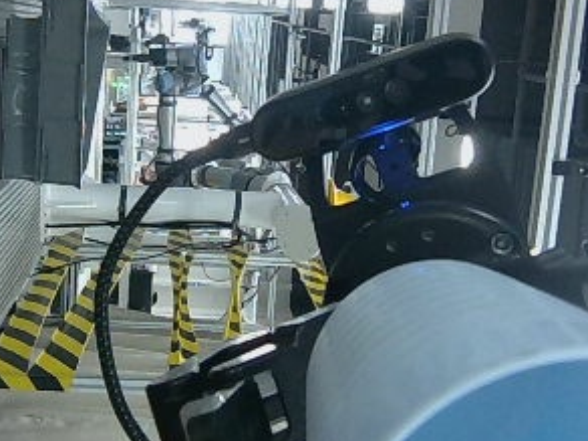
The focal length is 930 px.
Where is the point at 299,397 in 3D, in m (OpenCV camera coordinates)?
(0.001, 0.047, 0.249)

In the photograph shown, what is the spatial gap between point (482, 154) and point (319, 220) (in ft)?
0.195

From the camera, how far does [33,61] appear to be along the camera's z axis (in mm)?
1950

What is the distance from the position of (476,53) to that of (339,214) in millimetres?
70

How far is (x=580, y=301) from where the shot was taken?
9.31 inches

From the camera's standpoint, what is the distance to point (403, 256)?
0.982 feet

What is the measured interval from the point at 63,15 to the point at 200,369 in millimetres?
1810

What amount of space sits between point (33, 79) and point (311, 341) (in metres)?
1.826

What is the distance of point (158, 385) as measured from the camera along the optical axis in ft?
0.832

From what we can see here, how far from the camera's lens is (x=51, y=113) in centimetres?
197.1

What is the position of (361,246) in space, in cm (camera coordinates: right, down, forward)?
(2.1, 0.8, 30.0)

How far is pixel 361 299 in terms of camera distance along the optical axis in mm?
203

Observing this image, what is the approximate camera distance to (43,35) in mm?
1947

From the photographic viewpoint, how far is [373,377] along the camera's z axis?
0.528ft

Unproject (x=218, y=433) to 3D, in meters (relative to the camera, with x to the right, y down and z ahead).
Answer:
(-0.018, 0.050, 0.220)

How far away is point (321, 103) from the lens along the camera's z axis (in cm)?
31.3
